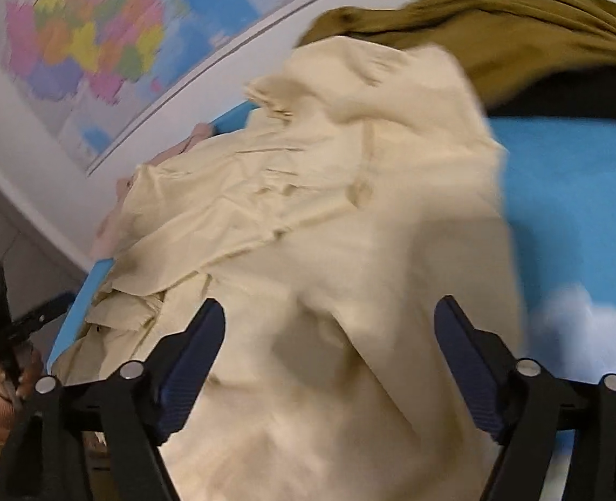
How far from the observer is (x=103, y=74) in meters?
0.564

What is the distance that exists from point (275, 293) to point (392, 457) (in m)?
0.126

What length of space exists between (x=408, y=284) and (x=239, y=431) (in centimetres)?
11.8

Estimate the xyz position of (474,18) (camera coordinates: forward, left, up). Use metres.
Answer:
(0.215, -0.148, 0.203)

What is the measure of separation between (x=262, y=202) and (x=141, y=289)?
0.559 ft

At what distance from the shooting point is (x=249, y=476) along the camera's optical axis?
0.137 metres

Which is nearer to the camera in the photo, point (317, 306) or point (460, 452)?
point (460, 452)

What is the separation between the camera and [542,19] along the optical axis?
17.5 cm

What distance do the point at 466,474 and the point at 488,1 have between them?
341 millimetres

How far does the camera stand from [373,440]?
126 millimetres

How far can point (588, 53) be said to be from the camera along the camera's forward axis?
0.473 feet

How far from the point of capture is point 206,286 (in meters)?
0.272

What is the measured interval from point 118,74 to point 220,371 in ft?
2.226

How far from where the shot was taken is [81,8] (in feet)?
1.411

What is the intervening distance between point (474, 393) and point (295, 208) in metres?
0.205

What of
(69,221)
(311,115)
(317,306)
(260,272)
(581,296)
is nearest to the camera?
(581,296)

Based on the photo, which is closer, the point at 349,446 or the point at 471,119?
the point at 349,446

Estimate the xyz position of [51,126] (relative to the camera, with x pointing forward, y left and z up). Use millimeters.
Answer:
(732, 786, 349)

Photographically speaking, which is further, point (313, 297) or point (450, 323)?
point (313, 297)

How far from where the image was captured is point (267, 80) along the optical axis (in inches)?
14.27

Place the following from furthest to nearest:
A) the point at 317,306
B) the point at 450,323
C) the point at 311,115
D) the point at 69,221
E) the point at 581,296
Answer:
the point at 69,221, the point at 311,115, the point at 317,306, the point at 581,296, the point at 450,323

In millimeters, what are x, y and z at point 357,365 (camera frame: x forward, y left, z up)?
(157, -24, -57)

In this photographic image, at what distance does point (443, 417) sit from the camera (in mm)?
116
